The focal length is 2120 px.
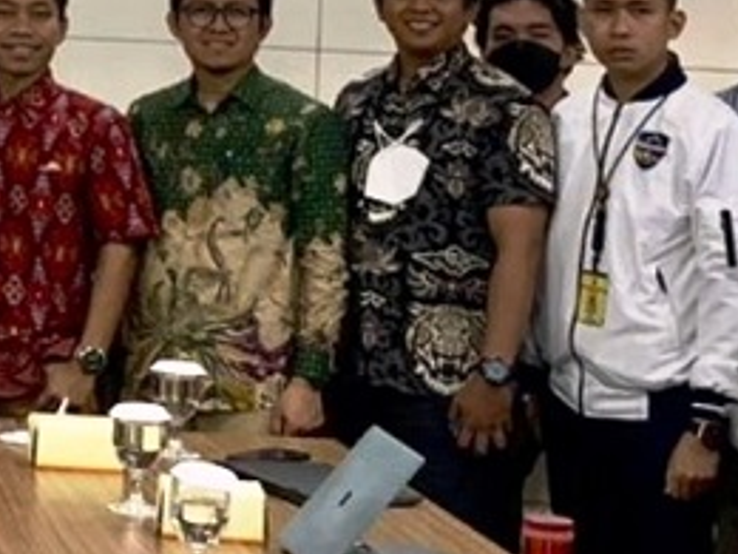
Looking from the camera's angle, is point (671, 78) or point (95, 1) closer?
point (671, 78)

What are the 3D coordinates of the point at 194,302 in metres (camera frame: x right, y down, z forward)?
(-0.35, 0.05, 4.28)

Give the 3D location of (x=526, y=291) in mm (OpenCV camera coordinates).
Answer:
(304, 26, 4236)

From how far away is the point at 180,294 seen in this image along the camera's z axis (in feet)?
14.1

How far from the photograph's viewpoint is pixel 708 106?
422 cm

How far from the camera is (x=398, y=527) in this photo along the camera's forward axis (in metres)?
2.87

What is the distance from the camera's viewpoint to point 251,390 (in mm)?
4207

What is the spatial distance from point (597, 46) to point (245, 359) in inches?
36.8

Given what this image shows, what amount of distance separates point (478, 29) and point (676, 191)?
3.76 ft

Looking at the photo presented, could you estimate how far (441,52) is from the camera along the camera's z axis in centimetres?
433

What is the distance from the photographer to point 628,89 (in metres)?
4.25

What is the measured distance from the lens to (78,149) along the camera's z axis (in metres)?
4.28

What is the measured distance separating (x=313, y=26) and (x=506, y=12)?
0.73 meters

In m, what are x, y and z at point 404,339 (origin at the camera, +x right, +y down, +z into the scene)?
(0.07, 0.12, 4.27)

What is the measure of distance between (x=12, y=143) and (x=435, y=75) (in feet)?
2.86

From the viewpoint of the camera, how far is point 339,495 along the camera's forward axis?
2.50m

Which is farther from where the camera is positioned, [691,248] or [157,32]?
[157,32]

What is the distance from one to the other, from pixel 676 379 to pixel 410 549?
1630 millimetres

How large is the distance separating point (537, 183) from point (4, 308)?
1096 millimetres

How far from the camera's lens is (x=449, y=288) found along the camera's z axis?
4.27 metres
